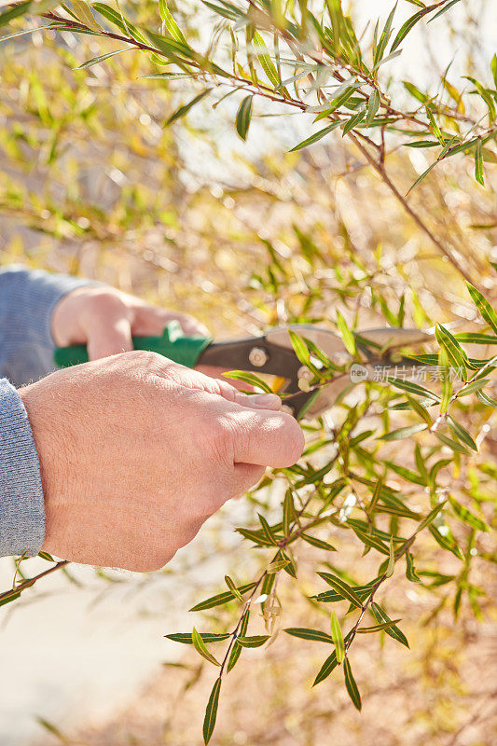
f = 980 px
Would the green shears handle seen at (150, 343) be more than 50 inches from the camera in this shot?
no
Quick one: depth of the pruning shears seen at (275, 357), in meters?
roughly 0.538 meters
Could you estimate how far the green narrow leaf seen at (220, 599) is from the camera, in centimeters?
roughly 42.0 centimeters
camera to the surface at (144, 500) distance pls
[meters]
roughly 0.397 meters
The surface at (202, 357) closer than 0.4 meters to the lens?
no
